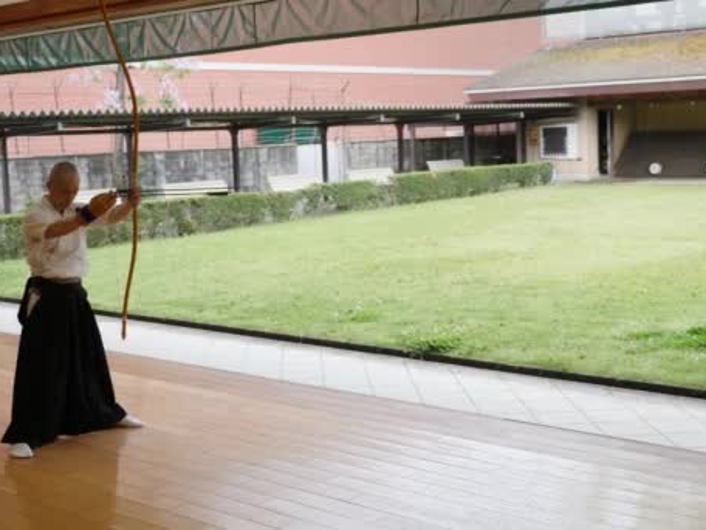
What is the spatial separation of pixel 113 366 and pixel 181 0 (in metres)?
2.26

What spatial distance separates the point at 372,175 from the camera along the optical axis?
75.9 feet

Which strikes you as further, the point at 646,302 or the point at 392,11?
the point at 646,302

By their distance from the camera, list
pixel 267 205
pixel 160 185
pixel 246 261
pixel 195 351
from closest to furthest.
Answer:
pixel 195 351 < pixel 246 261 < pixel 267 205 < pixel 160 185

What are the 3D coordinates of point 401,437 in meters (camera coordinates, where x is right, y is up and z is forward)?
(0.21, -0.73, 4.15)

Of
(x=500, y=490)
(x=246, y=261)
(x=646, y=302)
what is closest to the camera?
(x=500, y=490)

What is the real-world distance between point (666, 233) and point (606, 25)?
48.2ft

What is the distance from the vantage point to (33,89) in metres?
20.4

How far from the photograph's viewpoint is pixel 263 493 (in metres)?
3.47

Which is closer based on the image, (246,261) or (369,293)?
(369,293)

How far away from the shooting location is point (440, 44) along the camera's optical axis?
97.7 feet

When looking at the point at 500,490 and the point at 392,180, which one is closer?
the point at 500,490

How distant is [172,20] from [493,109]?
650 inches

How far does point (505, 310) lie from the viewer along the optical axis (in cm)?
776

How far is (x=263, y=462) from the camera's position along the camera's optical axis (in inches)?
151

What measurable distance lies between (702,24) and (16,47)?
804 inches

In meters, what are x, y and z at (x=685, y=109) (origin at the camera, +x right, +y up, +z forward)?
(8.22, 3.85, 24.14)

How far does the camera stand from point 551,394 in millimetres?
5223

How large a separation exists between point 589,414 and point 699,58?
1830 centimetres

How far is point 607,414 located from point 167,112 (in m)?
10.8

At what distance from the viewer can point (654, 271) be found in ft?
30.8

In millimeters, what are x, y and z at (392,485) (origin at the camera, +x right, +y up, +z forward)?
(142, -791, 3510)

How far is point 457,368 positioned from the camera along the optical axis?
5.93 metres
